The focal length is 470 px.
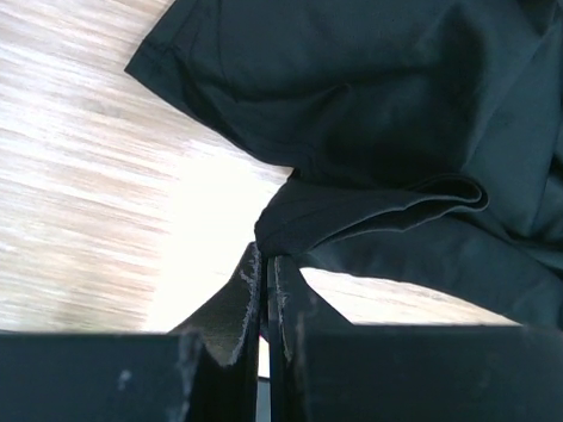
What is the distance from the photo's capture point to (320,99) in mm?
259

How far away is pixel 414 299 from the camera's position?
0.328 meters

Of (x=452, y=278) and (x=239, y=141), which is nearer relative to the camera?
(x=239, y=141)

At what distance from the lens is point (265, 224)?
16.5 cm

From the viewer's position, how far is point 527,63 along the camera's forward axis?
0.836ft

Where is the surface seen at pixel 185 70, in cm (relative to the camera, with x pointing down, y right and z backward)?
(-7.4, -5.1, -24.4)

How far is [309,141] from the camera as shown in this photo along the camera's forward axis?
0.870ft

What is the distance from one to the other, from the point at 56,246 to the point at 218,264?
95mm

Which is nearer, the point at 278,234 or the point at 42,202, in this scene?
the point at 278,234

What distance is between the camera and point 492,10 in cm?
23.8

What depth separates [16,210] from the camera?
0.259m

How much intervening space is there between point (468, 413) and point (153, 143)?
24.6 centimetres

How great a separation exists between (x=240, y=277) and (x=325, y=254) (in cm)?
17.9

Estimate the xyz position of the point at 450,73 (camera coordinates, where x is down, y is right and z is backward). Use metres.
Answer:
(-0.076, 0.093, -0.254)

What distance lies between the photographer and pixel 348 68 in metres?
0.255

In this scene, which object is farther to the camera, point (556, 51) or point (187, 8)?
point (556, 51)

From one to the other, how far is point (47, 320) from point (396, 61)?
259mm
